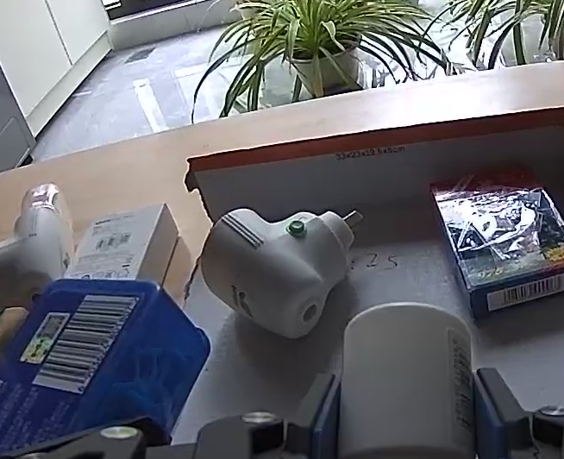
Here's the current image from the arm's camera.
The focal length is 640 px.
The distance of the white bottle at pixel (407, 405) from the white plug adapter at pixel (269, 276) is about 17.4 cm.
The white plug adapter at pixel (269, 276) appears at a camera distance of 29.0 cm.
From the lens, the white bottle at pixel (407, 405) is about 11.9 cm away.
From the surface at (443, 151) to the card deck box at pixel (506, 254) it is 8.2 cm.
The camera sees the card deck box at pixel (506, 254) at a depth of 28.5 cm.
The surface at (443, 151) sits 34.4 cm from the camera.
